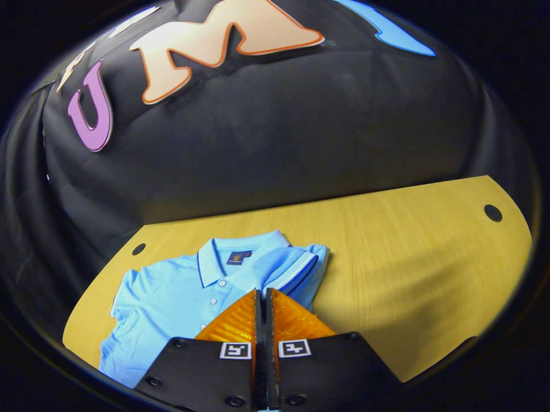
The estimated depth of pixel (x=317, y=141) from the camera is 29.6cm.
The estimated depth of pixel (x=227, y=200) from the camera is 40.5cm.
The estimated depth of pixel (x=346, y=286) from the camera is 18.7cm.
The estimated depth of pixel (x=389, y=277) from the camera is 17.4cm.
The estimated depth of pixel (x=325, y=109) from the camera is 25.7cm.
